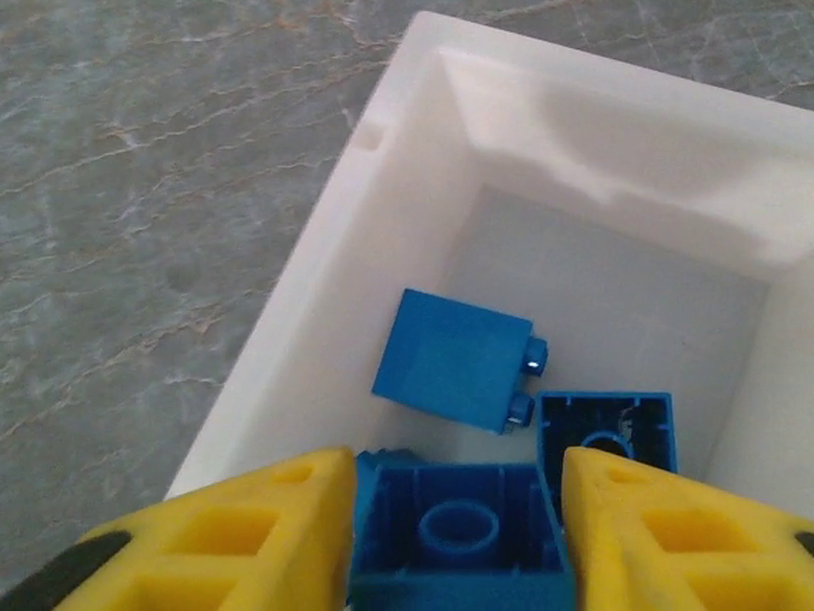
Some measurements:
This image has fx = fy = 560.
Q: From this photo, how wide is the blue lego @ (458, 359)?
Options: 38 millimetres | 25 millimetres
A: 38 millimetres
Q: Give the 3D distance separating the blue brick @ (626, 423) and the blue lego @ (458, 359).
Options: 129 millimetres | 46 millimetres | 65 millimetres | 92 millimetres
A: 46 millimetres
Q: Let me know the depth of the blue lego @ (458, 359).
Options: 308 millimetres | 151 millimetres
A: 151 millimetres
